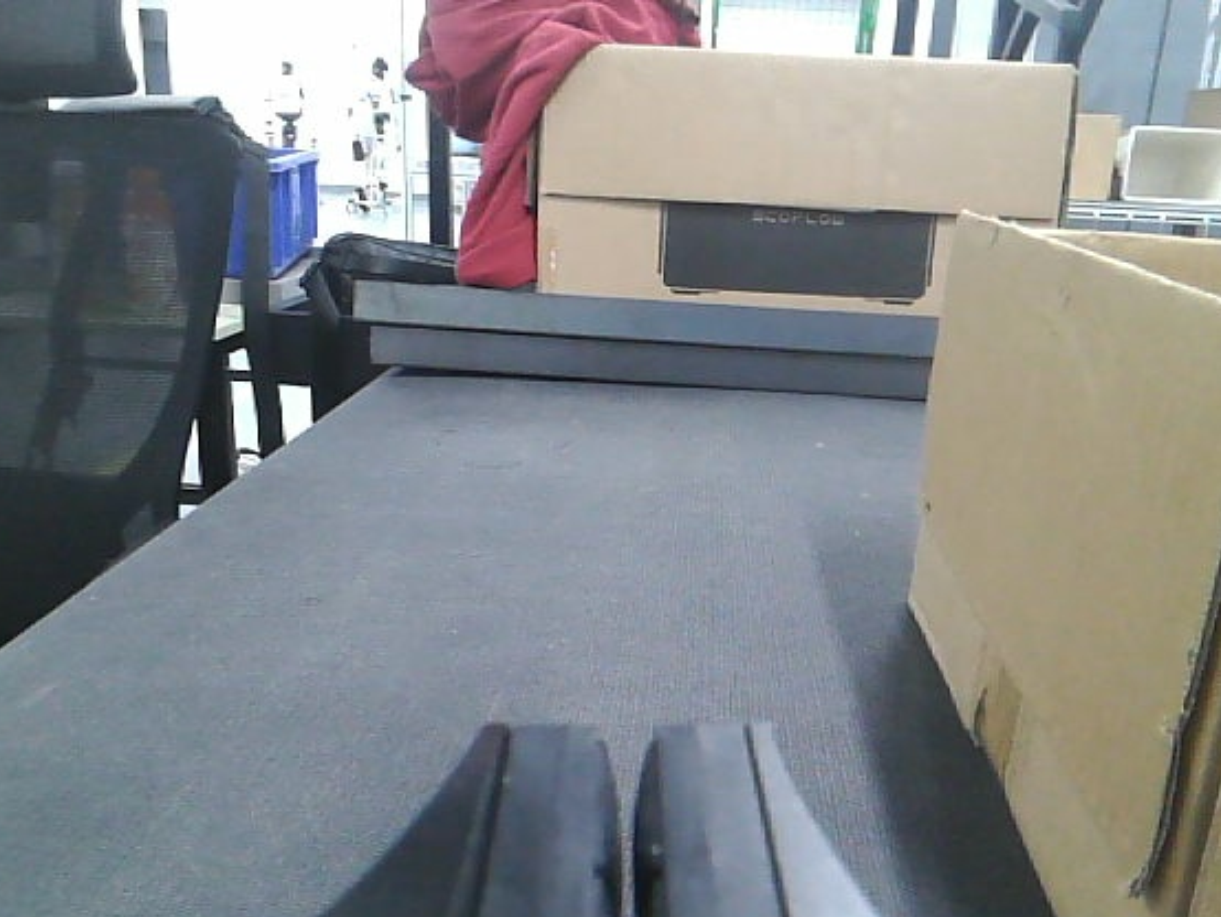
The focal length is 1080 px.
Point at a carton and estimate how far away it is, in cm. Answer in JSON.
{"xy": [798, 181], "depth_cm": 94.9}
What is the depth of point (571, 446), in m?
0.812
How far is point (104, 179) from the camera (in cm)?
104.8
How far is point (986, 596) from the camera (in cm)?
42.2
